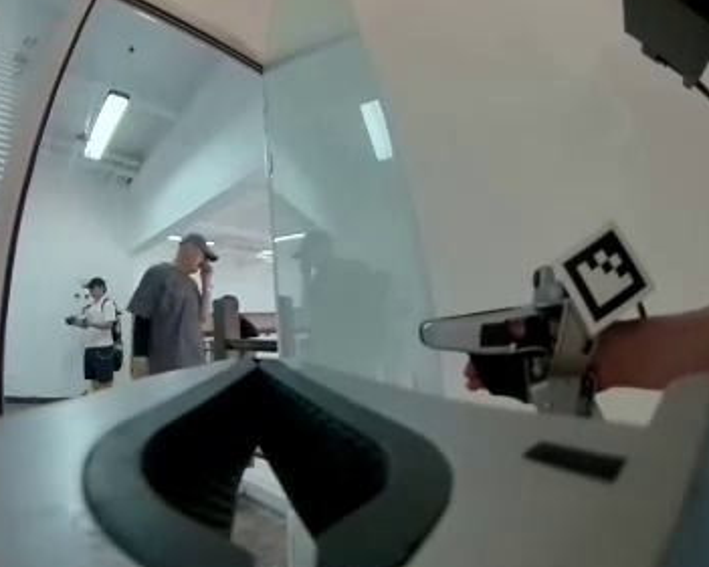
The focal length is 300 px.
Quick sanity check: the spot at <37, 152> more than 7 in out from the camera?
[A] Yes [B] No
[A] Yes
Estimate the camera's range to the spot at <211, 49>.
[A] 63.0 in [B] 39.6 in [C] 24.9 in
[B] 39.6 in
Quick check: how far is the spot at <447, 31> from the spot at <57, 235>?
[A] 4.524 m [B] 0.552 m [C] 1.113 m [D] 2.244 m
[A] 4.524 m
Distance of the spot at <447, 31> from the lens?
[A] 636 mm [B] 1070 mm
[B] 1070 mm
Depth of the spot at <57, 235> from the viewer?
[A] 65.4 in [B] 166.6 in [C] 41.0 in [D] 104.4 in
[D] 104.4 in
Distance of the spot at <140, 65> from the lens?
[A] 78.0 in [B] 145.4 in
[A] 78.0 in
